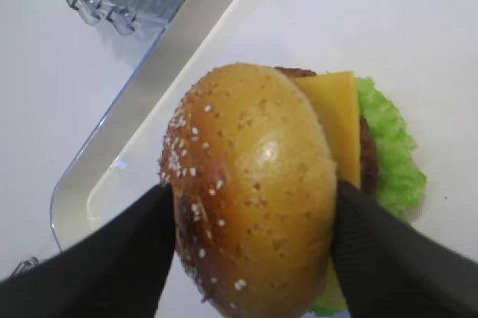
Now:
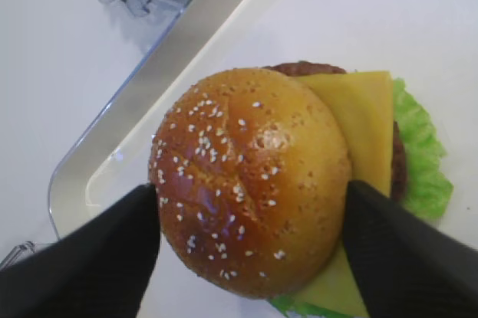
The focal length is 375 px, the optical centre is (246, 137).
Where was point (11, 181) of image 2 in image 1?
[17, 200]
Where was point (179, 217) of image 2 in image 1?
moved
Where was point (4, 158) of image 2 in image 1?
[10, 177]
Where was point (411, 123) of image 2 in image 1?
[383, 119]
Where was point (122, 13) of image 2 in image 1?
[113, 31]
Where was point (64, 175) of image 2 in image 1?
[65, 190]
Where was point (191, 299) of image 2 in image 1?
[191, 303]
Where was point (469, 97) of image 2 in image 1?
[439, 91]
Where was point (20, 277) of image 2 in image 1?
on the gripper
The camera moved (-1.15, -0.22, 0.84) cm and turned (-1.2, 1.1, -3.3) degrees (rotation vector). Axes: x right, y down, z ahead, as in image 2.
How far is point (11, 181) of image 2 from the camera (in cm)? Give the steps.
In image 1: (17, 200)
Lens distortion: small
Corrected for the turn = (17, 200) rotated by (1.2, -1.1, 3.3) degrees = (5, 179)
Shift in x = 5 - 11 = -6 px, too small to triangulate
Depth by eye ≈ 36.2 cm
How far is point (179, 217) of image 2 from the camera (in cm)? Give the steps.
In image 1: it moved, so can't triangulate
Depth by eye ≈ 12.1 cm
